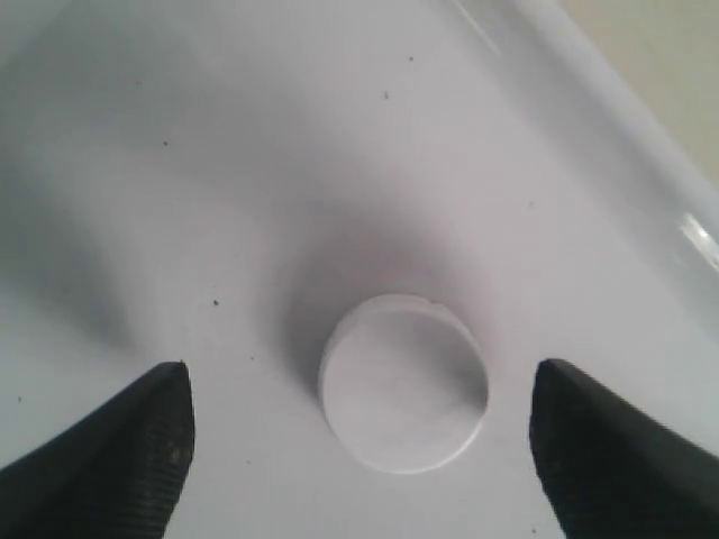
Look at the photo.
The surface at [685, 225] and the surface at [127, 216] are 138mm apart.
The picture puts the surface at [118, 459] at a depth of 87mm.
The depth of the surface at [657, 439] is 85mm.
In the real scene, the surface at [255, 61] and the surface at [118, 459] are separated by 94mm, point to point.
